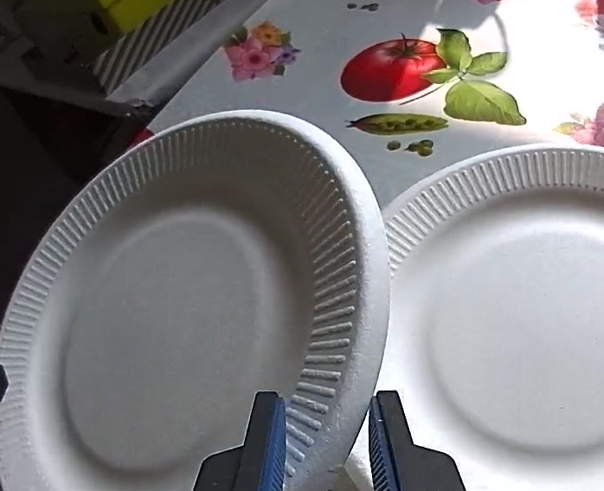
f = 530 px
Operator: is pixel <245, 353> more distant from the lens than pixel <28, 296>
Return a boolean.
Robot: false
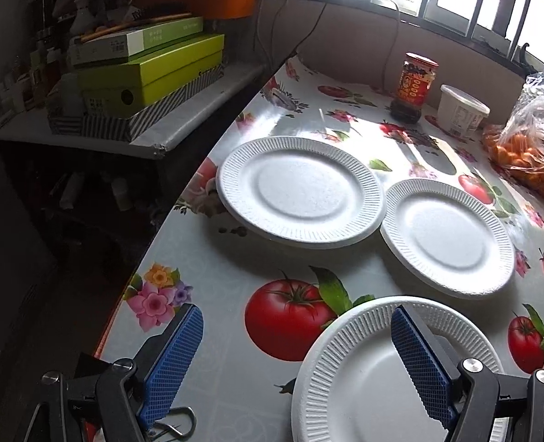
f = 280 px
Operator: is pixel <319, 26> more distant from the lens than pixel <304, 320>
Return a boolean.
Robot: true
